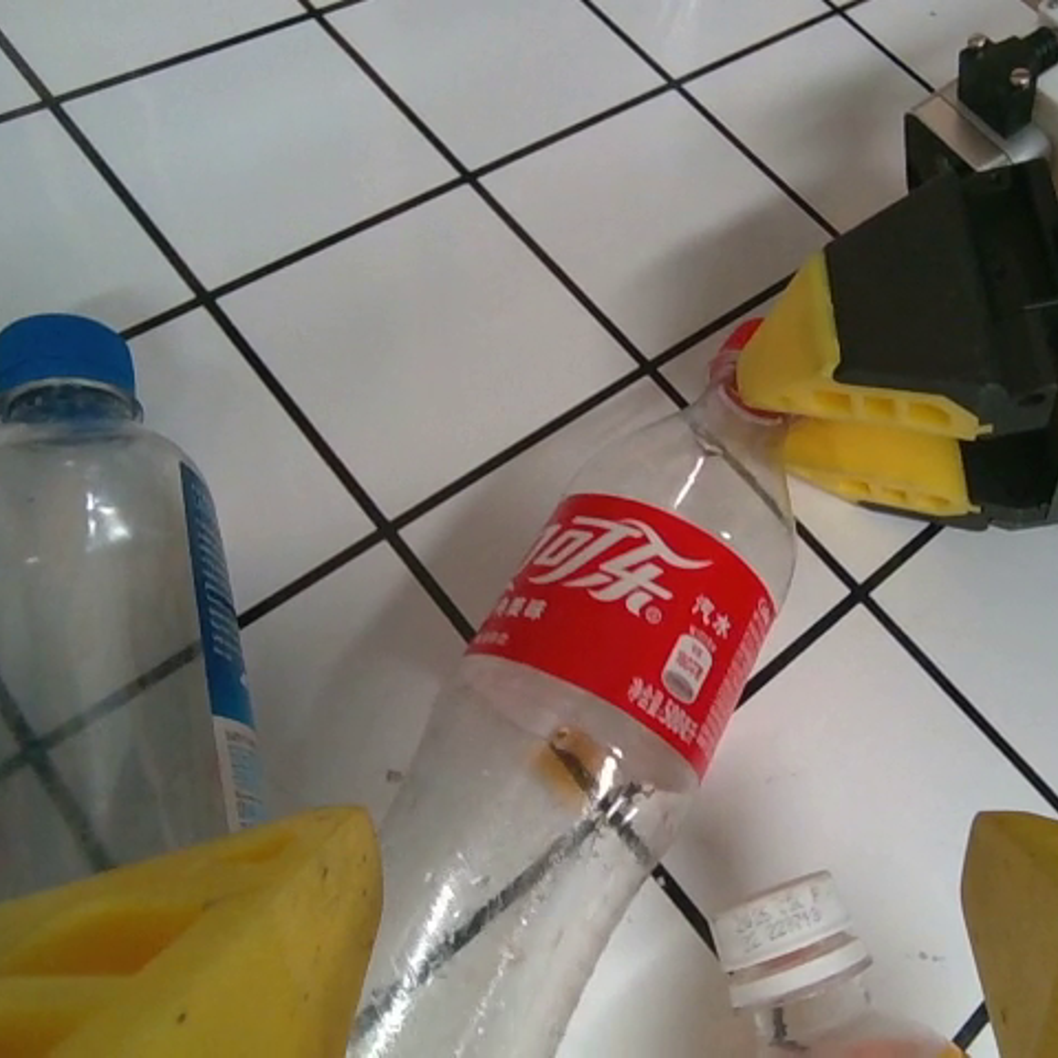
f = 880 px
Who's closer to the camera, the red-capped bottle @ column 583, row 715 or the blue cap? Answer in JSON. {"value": "red-capped bottle"}
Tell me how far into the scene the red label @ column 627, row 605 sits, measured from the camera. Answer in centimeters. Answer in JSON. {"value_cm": 18.3}
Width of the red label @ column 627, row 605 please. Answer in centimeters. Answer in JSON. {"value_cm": 5.6}
